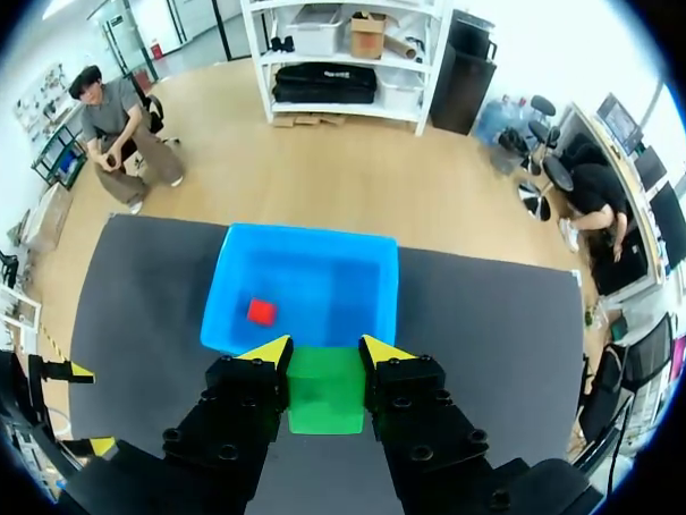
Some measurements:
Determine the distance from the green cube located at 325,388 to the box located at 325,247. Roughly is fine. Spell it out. twenty-five centimetres
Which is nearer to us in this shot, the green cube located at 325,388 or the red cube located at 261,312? the green cube
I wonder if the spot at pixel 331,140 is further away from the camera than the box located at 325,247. yes
